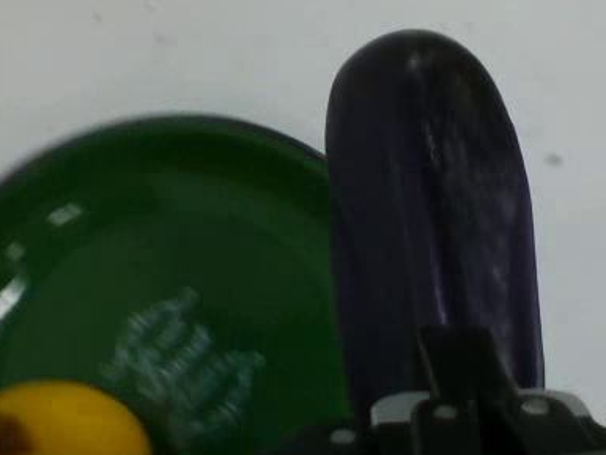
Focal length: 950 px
straight-line distance the eggplant at (433, 211) to the green plate at (117, 276) - 25.0 cm
depth of the green plate at (117, 276) - 43.0 cm
the eggplant at (433, 211) distance from viewpoint - 20.8 cm
the spot at (424, 279) range from camera - 20.4 cm
